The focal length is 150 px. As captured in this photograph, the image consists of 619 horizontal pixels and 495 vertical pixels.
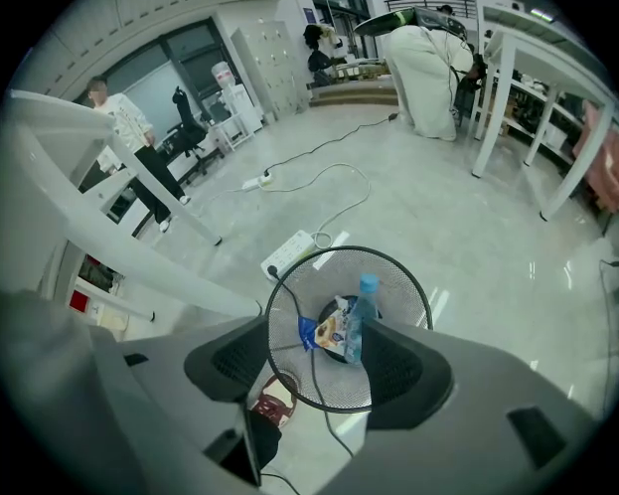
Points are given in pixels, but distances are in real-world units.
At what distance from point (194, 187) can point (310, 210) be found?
1.774 meters

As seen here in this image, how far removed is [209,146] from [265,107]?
4.064 ft

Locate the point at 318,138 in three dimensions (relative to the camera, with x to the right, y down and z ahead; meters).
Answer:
(0.075, -0.960, 1.157)

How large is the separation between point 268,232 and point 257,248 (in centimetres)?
9.5

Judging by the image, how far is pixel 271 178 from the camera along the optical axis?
3.123 ft

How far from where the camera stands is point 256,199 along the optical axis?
0.878m

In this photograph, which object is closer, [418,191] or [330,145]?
[418,191]

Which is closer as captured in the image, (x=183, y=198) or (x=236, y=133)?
(x=183, y=198)

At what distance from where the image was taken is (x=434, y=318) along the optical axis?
0.334 meters

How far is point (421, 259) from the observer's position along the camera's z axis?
43.0cm

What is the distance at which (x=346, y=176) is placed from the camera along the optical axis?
751 millimetres

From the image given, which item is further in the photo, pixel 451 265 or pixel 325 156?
pixel 325 156

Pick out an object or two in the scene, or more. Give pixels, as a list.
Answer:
- plastic bottle (362, 314)

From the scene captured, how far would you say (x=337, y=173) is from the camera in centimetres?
78.7

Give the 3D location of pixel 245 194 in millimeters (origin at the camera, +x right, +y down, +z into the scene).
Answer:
(-435, -361, 957)

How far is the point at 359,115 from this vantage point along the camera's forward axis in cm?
131.3

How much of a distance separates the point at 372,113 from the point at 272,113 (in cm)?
178.5

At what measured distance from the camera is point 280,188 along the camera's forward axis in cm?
86.2
